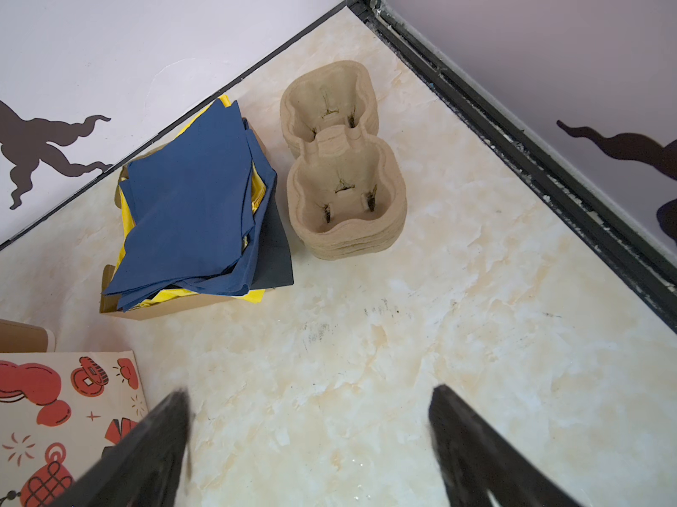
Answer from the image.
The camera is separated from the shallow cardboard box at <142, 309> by 12 inches.
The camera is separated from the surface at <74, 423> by 9 inches.
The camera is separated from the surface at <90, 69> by 15 inches.
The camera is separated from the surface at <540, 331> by 11 inches.
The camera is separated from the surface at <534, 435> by 10 inches.
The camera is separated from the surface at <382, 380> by 11 inches.
